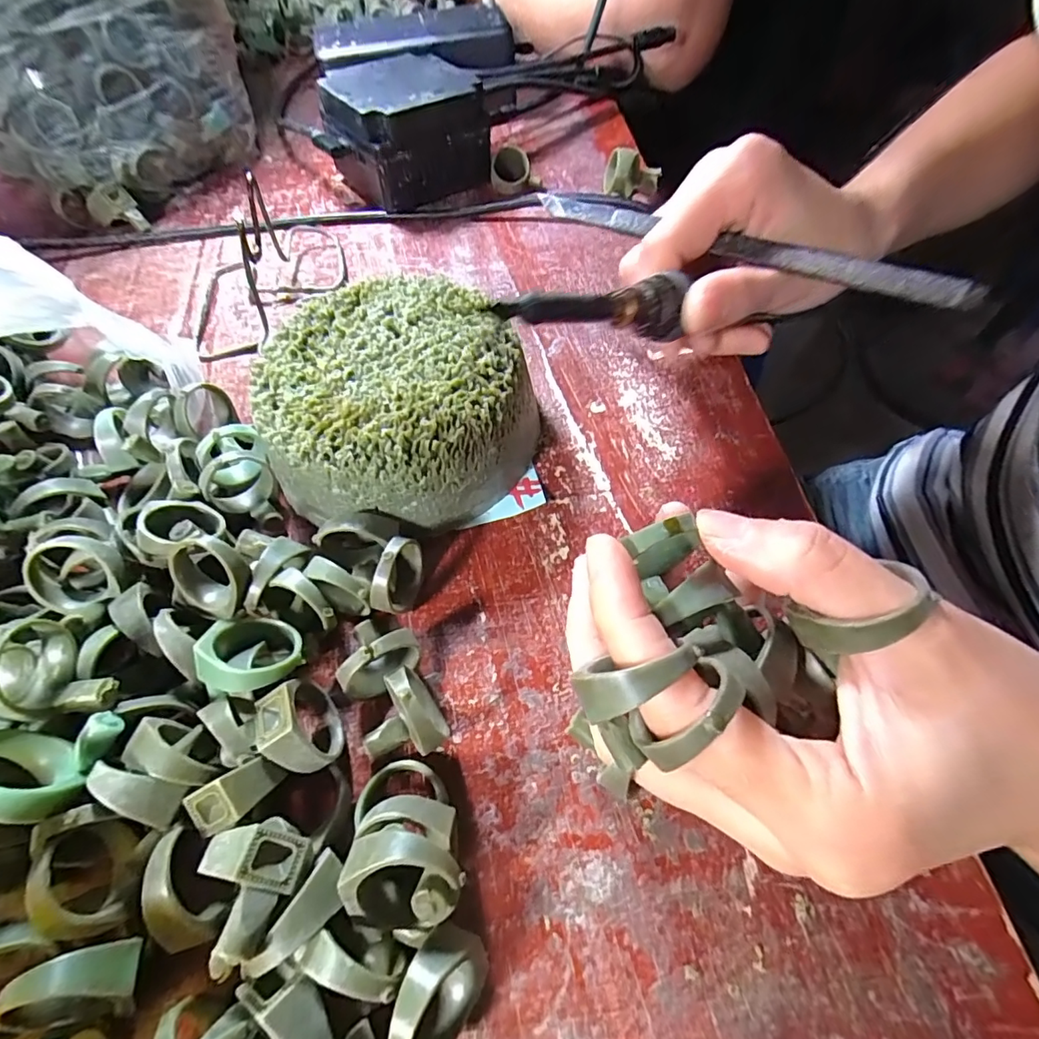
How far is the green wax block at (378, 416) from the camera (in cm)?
20.7
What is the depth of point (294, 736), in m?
0.145
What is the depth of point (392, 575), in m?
0.174
